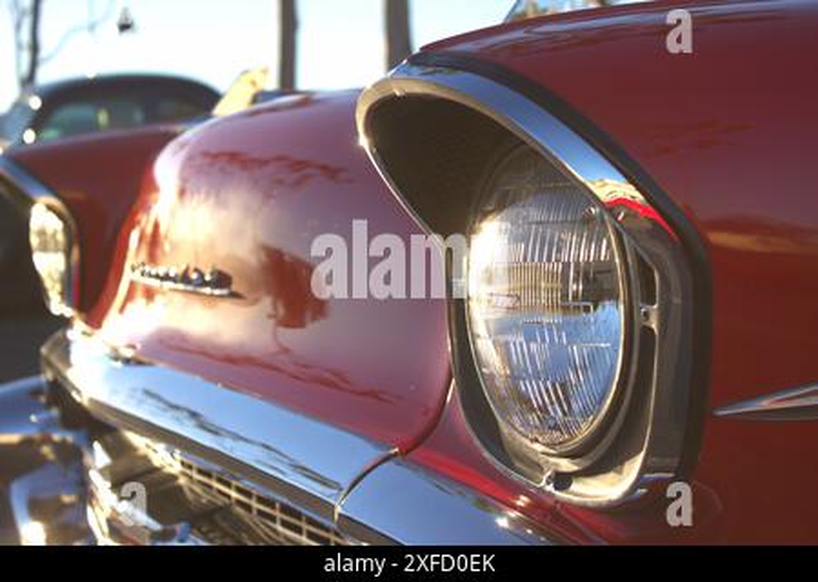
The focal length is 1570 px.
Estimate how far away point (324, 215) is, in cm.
119.6
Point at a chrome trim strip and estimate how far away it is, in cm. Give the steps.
Position in the image: (282, 455)
Edges: (48, 357), (549, 542)
Apparent size = √((549 - 48)² + (542 - 357)²) = 534 px
Real size ≈ 39.1 cm
Distance from the camera = focal length × real size / apparent size = 1570 × 39.1 / 534 = 115.0 cm
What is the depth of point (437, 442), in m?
1.063
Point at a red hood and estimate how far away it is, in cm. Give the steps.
Position in the image: (269, 264)
Edges: (182, 137), (408, 442)
Apparent size = √((408 - 182)² + (442 - 137)²) = 380 px
Real size ≈ 30.3 cm
Distance from the camera = focal length × real size / apparent size = 1570 × 30.3 / 380 = 125.2 cm
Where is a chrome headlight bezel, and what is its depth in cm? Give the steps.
Position in the image: (638, 226)
Edges: (431, 55), (682, 477)
Apparent size = √((682 - 431)² + (477 - 55)²) = 491 px
Real size ≈ 28.9 cm
Distance from the camera = focal length × real size / apparent size = 1570 × 28.9 / 491 = 92.4 cm
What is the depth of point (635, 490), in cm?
91.6
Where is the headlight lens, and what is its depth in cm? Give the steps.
Position in the image: (544, 304)
Edges: (526, 148), (562, 450)
Apparent size = √((562 - 526)² + (450 - 148)²) = 304 px
Real size ≈ 18.8 cm
Distance from the camera = focal length × real size / apparent size = 1570 × 18.8 / 304 = 97.1 cm
